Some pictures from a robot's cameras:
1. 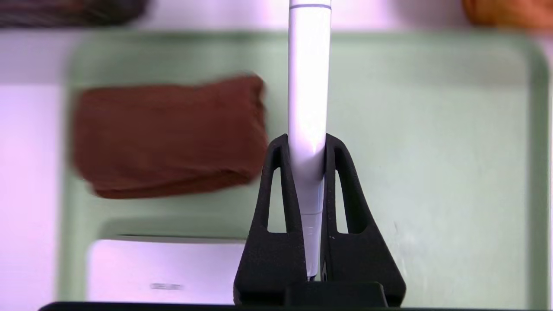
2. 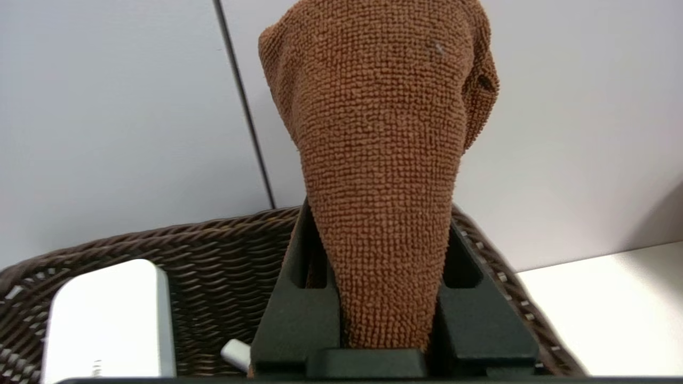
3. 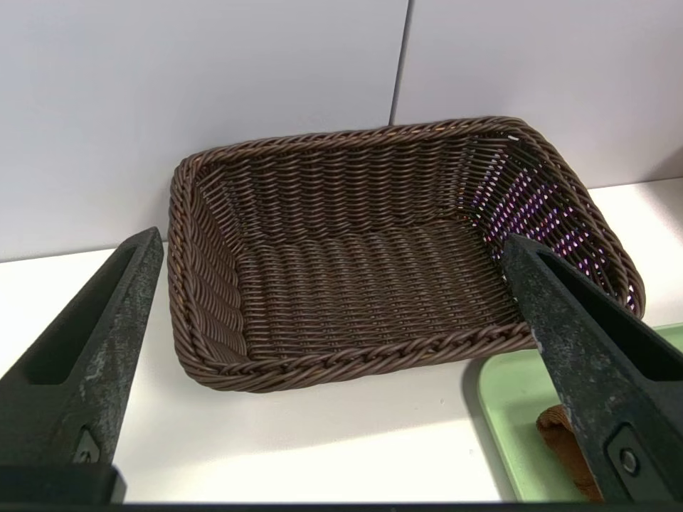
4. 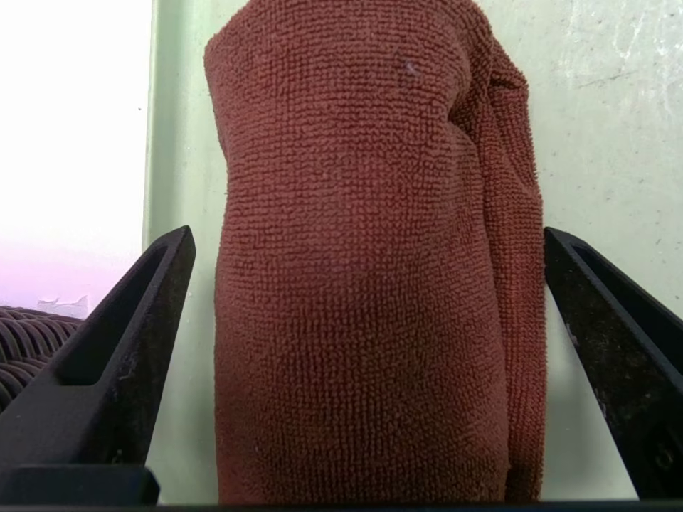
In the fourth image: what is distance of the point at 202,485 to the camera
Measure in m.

0.169 metres

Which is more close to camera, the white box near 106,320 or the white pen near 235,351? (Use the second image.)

the white box

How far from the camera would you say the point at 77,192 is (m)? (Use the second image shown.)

0.212 metres

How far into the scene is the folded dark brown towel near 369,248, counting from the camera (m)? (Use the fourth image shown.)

0.080 metres

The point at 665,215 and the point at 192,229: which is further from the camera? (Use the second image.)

the point at 665,215

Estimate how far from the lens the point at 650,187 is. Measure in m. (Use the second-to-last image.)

0.509 metres

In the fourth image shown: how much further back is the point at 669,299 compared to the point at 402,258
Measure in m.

0.034 metres

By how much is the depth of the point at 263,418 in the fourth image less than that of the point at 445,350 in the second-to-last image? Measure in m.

0.182 metres

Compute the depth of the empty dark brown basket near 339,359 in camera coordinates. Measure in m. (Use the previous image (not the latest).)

0.263 metres

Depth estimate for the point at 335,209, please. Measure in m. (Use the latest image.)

0.080 metres

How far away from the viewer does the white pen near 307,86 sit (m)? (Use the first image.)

0.104 metres

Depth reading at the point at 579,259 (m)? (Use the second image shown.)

0.303 metres

